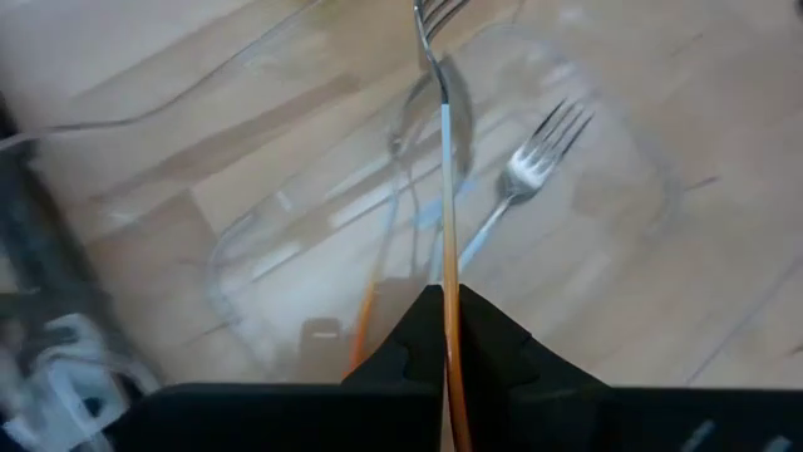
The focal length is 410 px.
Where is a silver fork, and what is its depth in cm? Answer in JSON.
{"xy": [536, 157], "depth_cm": 21.8}
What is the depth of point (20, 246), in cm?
18.3
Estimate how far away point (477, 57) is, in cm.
22.7
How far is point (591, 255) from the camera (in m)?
0.210
